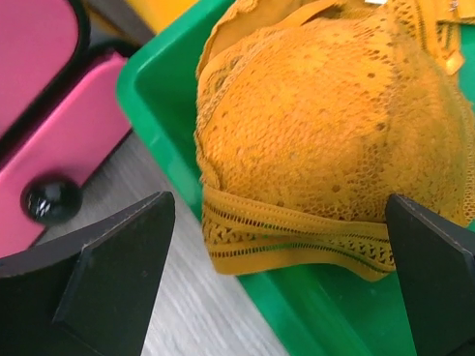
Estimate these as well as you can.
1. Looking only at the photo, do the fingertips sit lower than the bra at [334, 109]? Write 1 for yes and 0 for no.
1.
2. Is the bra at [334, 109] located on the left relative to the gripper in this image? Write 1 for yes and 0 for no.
0
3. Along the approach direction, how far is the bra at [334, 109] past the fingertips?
Estimated 0.015 meters.
